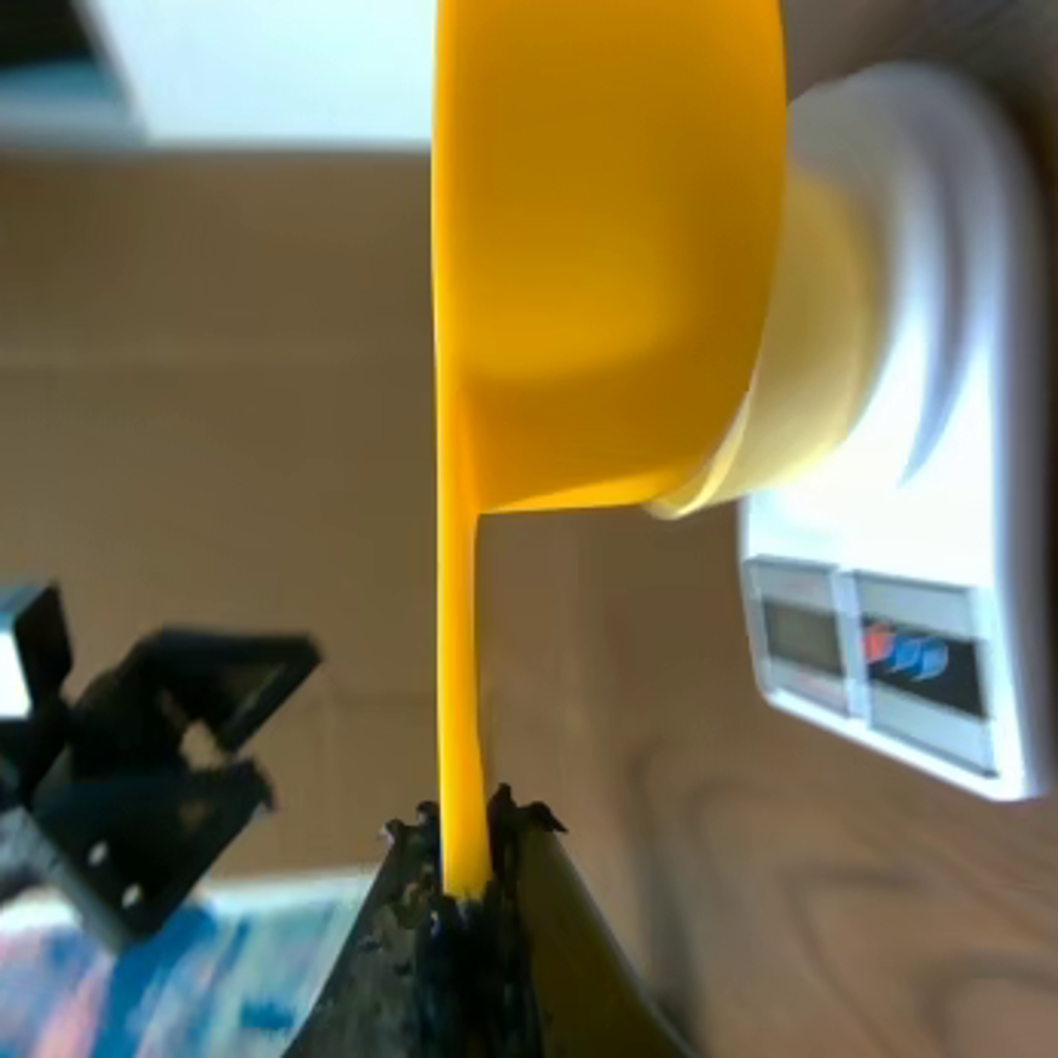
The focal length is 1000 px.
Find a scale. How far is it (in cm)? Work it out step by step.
Position in the image: (894, 545)
Endpoints: (889, 68), (899, 759)
Apparent span = √((899 − 889)² + (759 − 68)²) = 691 px
Actual span ≈ 21.4 cm
Distance from the camera = focal length × actual span / apparent span = 1000 × 21.4 / 691 = 31.0 cm
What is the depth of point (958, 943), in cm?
32.0
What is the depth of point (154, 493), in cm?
107.5
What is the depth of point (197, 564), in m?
1.086
